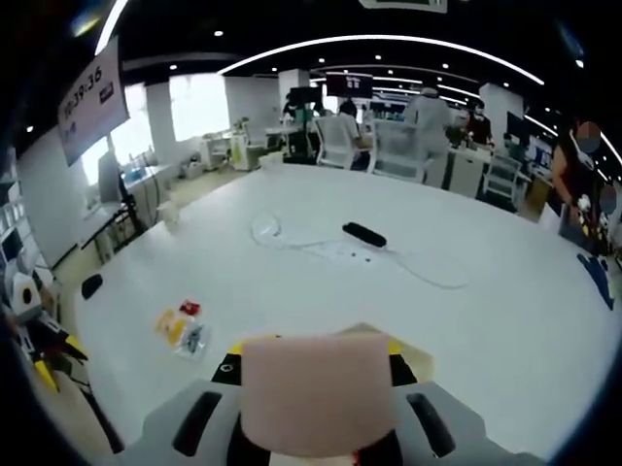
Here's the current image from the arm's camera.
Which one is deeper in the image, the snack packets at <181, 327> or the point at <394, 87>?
point at <394, 87>
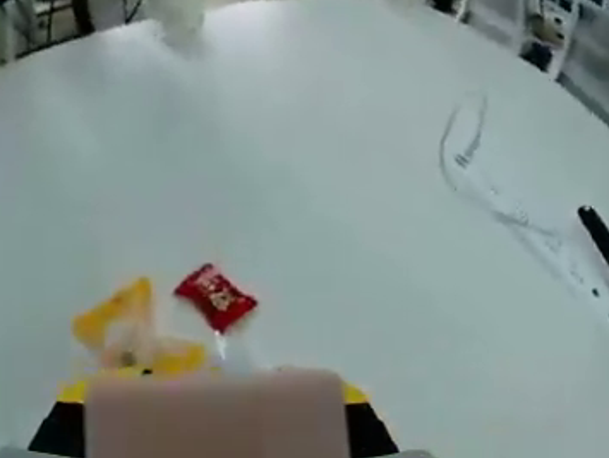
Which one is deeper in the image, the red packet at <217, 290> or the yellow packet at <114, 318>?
red packet
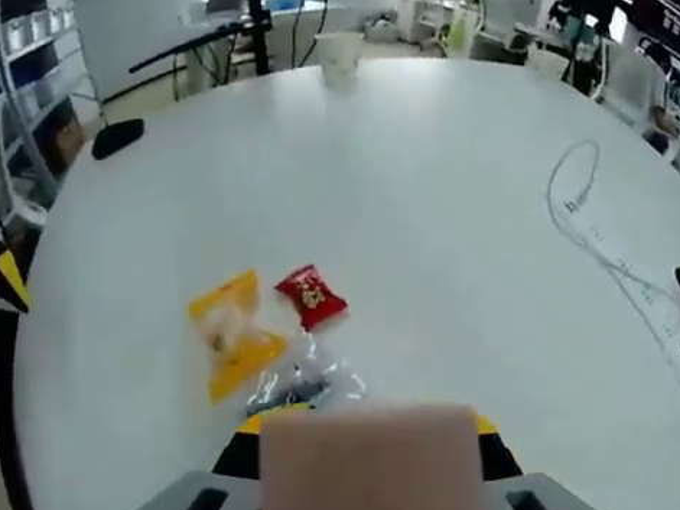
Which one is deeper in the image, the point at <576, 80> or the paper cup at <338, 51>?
point at <576, 80>
